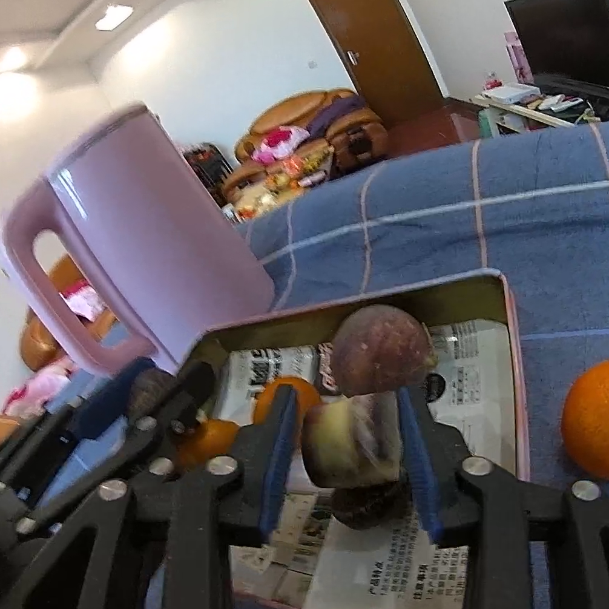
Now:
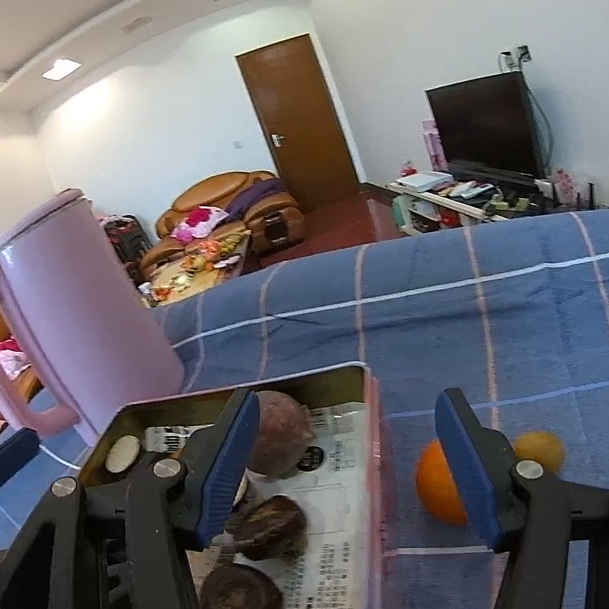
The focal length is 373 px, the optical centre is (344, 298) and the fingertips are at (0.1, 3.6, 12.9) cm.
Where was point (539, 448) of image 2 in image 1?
out of view
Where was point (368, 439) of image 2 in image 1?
[505, 363]
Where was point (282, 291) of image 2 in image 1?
[385, 192]
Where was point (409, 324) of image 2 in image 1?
[536, 229]
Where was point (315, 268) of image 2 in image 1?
[422, 165]
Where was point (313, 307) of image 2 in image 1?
[423, 208]
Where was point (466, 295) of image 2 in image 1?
[600, 199]
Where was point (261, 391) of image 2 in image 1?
[374, 306]
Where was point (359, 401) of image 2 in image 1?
[486, 318]
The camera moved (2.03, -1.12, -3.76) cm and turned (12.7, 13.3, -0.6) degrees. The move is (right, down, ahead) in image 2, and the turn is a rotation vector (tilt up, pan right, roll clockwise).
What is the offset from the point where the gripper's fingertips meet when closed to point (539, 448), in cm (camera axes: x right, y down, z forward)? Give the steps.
Match in image 1: out of view, so can't triangulate
Depth by eye ≈ 14.6 cm
Right of the camera ≈ 9.1 cm
Down from the camera ≈ 7.0 cm
Offset = (right, down, depth) − fingertips = (9.1, 7.0, 14.6) − (0.1, 3.6, 12.9) = (9.0, 3.4, 1.7) cm
Between the fingers? no
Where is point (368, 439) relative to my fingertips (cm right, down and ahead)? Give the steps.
Match in image 1: (505, 363)
Lens distortion: too large to triangulate
Depth by eye ≈ 15.6 cm
Right of the camera ≈ 1.1 cm
Down from the camera ≈ 6.2 cm
Offset = (right, down, depth) − fingertips = (1.1, 6.2, 15.6) − (0.1, 3.6, 12.9) = (1.0, 2.6, 2.7) cm
Between the fingers? no
